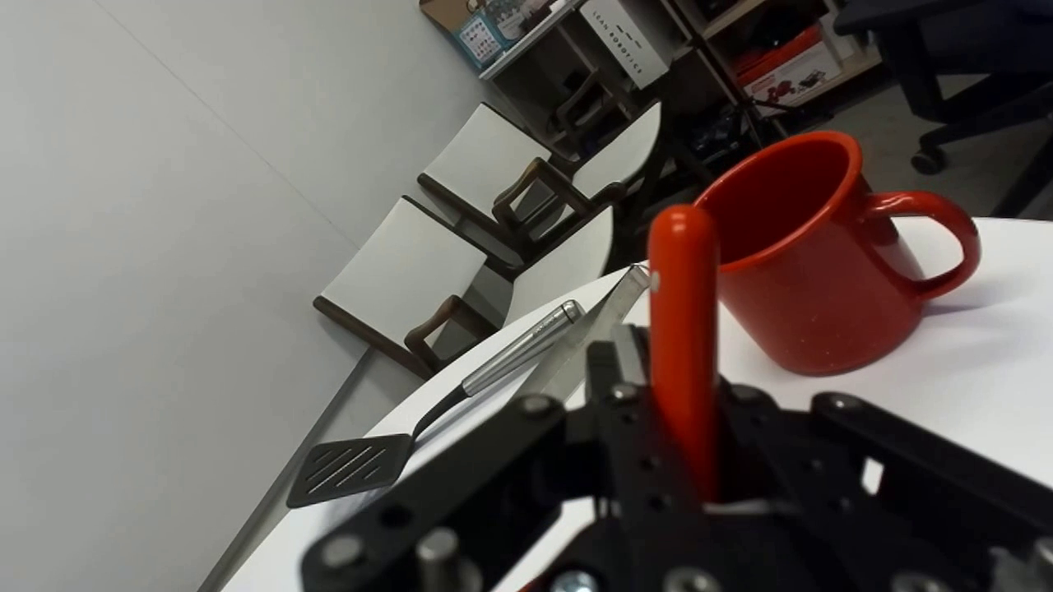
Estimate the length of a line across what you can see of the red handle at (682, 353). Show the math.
Actual size ≈ 1.3 cm
Edges: (650, 353), (716, 353)
Size in pixels = 716 - 650 = 66 px
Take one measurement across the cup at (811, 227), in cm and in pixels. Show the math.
Actual size ≈ 11.1 cm
Edges: (745, 159), (912, 330)
Size in pixels = sqrt((912 - 745)^2 + (330 - 159)^2) = 239 px
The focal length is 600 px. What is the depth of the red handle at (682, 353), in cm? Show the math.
Distance from the camera = focal length * actual size / size in pixels = 600 * 1.3 / 66 = 11.8 cm
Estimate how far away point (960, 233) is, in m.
0.234
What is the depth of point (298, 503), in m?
0.539
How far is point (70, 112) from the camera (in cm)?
134.0
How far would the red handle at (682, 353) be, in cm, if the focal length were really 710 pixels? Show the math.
Distance from the camera = focal length * actual size / size in pixels = 710 * 1.3 / 66 = 14.0 cm
